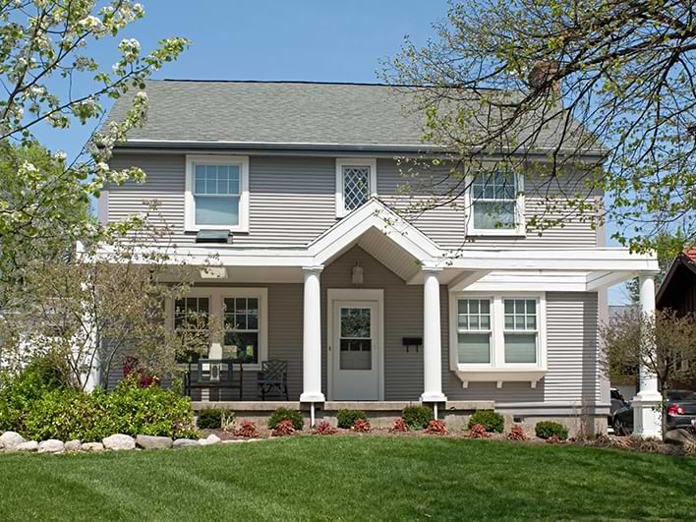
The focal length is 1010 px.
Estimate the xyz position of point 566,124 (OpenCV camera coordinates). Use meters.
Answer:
(1.92, -1.20, 8.84)

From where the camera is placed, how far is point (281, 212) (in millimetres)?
20306

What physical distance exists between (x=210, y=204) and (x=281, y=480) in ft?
31.2

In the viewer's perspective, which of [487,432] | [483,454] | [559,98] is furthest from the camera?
[487,432]

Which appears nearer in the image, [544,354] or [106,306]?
[106,306]

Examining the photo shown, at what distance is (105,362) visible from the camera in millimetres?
16244

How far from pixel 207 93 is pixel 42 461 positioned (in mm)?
12359

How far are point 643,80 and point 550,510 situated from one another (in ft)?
14.7

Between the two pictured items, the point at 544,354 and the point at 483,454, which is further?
the point at 544,354

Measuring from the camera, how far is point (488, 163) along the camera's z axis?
19.1 m

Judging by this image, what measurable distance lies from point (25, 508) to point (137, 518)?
4.04ft

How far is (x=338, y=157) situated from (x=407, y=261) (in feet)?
9.03

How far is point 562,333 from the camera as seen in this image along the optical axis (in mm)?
20925

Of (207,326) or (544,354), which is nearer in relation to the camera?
(207,326)

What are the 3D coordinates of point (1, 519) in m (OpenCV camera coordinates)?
(-3.29, 2.46, 9.60)

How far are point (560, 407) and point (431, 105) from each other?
1230 cm

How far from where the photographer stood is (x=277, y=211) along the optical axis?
799 inches

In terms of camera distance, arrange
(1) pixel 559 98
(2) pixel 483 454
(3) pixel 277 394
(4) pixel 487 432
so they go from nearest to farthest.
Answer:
(1) pixel 559 98 < (2) pixel 483 454 < (4) pixel 487 432 < (3) pixel 277 394

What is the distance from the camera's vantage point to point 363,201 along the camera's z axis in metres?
20.5

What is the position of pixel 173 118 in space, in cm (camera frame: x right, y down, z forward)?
(-366, -299, 2113)

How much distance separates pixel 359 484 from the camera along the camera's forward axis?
1141 cm

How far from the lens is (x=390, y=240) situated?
18.2m

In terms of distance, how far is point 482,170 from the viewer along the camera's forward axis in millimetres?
9414
